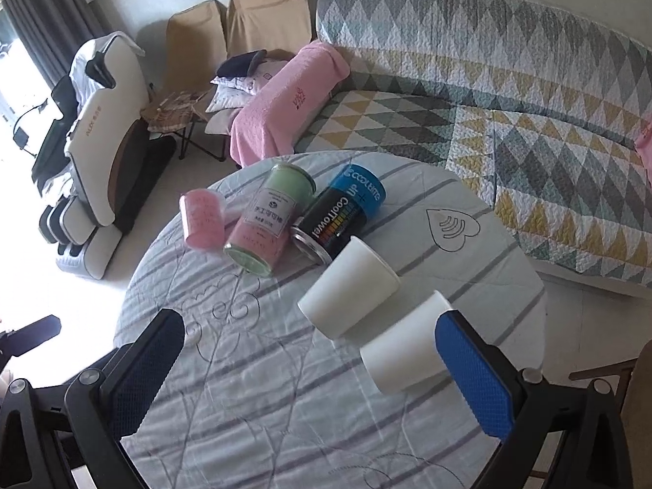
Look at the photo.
**The pink cup at 200,205: how long, in m? No need to be exact. Reply in plain English.**
Estimated 0.08 m.

**Guess the length of the smaller cup at 357,282. Use m. No need to be exact. Reply in plain English.**
My estimate is 0.09 m.

**Quick one: depth of the blue-and-black can at 352,198, in m? No need to be exact. Reply in plain English.**
It's 0.33 m away.

**To pick up the smaller cup at 357,282, how wide is it across, in m? No need to be exact. Reply in plain English.**
Roughly 0.06 m.

**Determine whether the pink cup at 200,205 or the smaller cup at 357,282 is closer to the camera. Reply in plain English.**
The smaller cup is in front.

